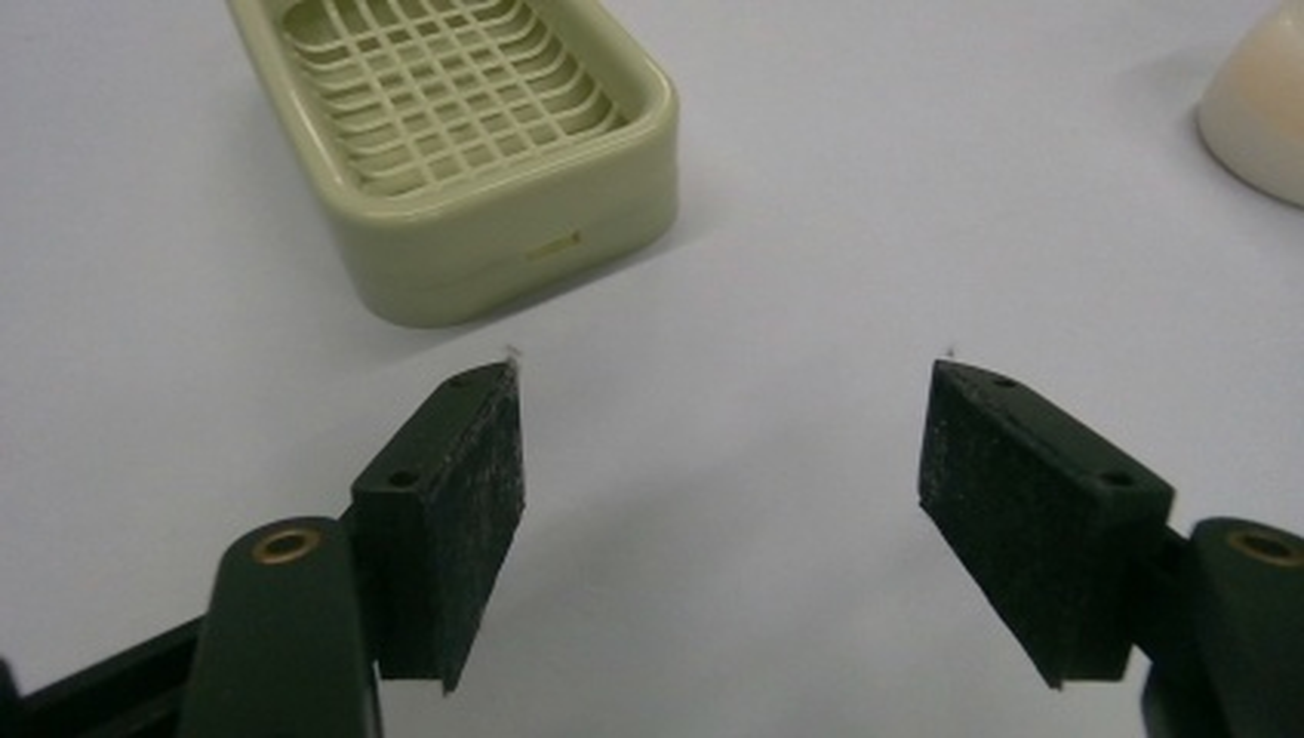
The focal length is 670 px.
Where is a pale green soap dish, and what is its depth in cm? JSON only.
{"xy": [478, 112], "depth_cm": 17.5}
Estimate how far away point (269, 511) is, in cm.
13.2
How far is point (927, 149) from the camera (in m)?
0.200
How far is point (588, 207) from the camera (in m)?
0.153
